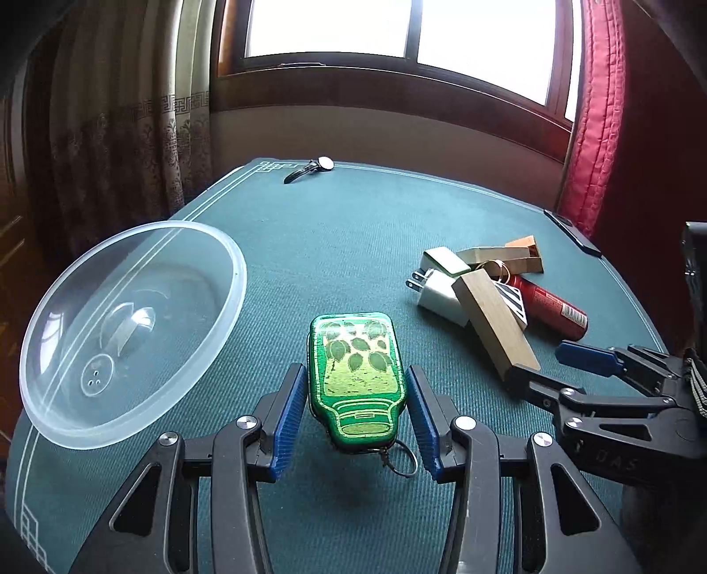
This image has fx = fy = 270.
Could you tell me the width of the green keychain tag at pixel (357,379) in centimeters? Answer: 3.8
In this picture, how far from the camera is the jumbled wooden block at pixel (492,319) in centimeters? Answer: 16.1
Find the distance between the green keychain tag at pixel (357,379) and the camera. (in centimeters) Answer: 10.5
